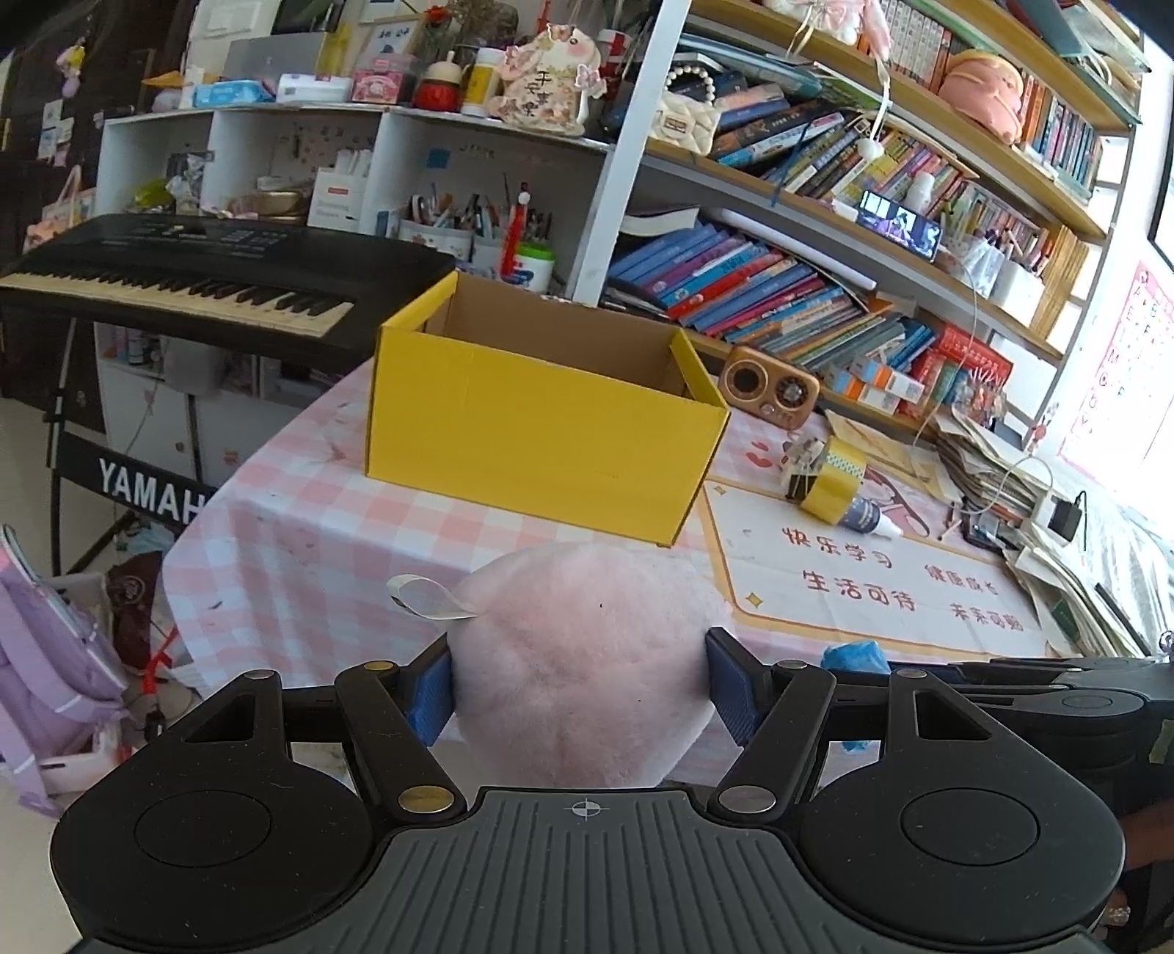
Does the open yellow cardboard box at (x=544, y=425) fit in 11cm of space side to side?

Nope

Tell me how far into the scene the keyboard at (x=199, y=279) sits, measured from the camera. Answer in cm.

60.1cm

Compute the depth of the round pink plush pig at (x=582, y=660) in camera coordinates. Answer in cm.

11.6cm

